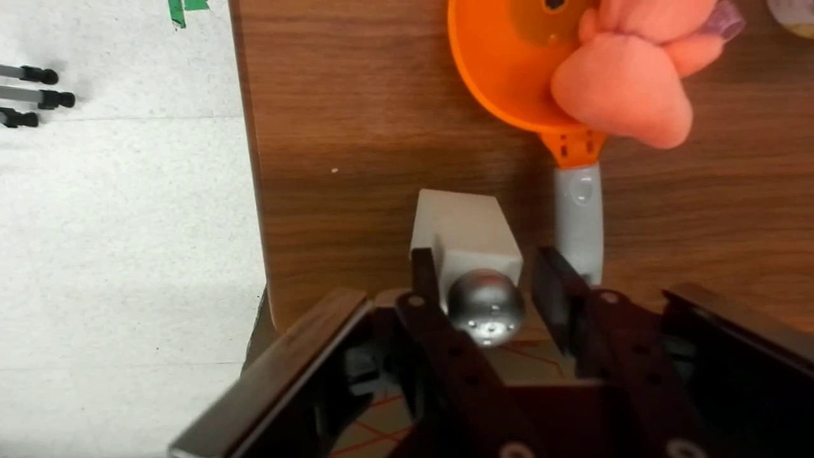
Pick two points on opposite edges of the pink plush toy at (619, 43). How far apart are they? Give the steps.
Real size ≈ 4.1 cm
Edge pixels: (579, 24), (686, 76)
Size in pixels = √((686 - 579)² + (76 - 24)²) = 119 px
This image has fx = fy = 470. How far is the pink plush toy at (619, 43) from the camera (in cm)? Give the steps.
Distance from the camera = focal length · real size / size in pixels = 470 · 4.1 / 119 = 16.2 cm
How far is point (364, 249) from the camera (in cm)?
22.6
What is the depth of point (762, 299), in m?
0.246
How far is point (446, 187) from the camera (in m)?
0.215
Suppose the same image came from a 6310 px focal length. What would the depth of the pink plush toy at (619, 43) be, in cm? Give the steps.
Distance from the camera = focal length · real size / size in pixels = 6310 · 4.1 / 119 = 217.4 cm
